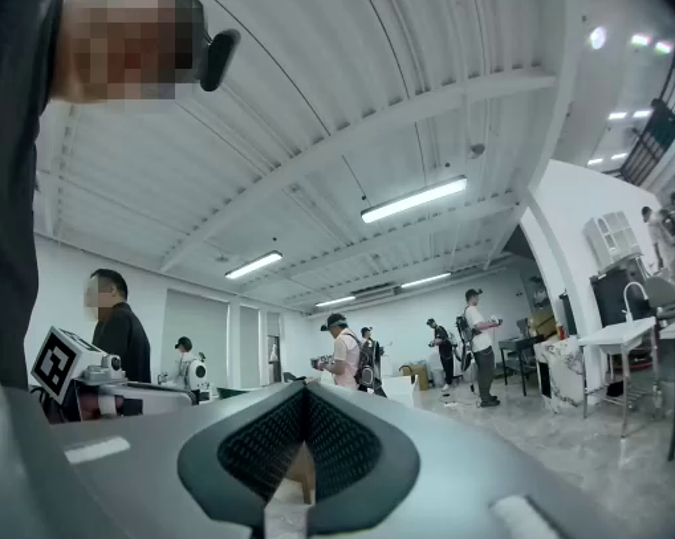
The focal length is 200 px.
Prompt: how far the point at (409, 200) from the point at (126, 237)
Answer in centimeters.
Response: 383

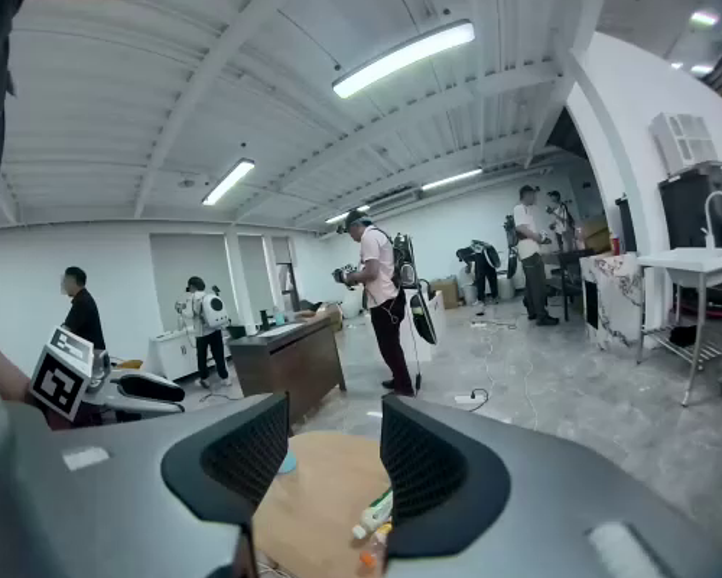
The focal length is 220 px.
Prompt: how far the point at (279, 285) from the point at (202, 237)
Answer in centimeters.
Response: 206

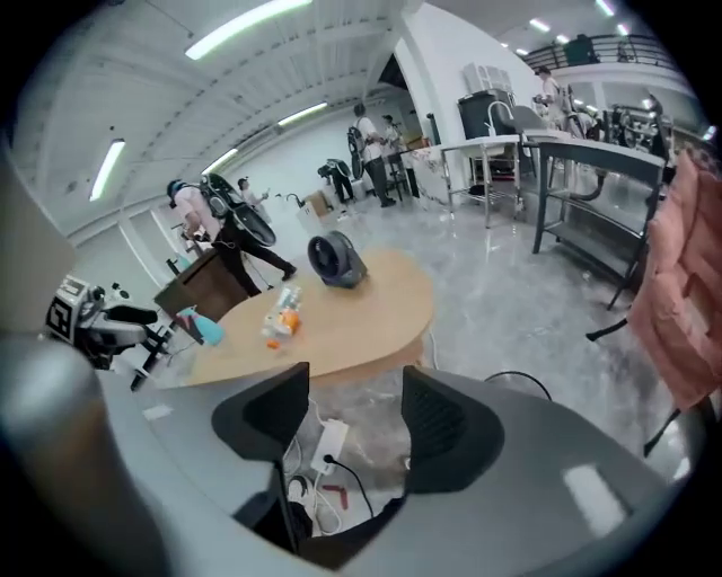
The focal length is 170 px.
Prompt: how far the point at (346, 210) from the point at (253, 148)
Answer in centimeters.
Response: 322

